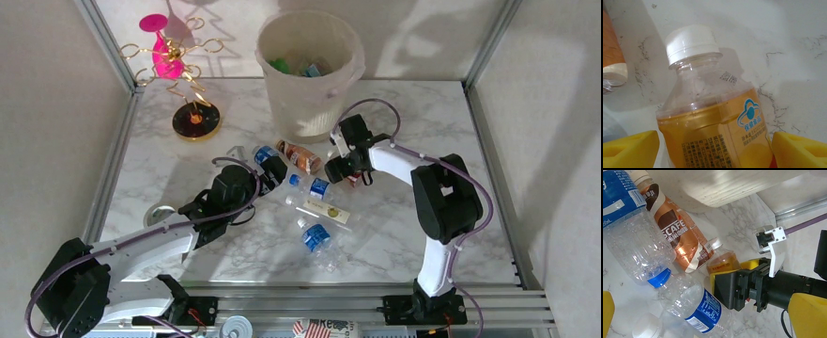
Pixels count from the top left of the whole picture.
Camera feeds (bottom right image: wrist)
In the plane normal to the approach direction, the tool must move to align with the blue label at [699, 308] by 0.2 cm left and 11.2 cm down.
With respect to the fingers, the brown coffee bottle at [677, 239] is located on the left.
The axial distance from the jaws to the brown coffee bottle at [677, 239] is 14.2 cm.
The forward offset of the blue label at [699, 308] from the gripper's fingertips along the gripper's axis is 9.3 cm.
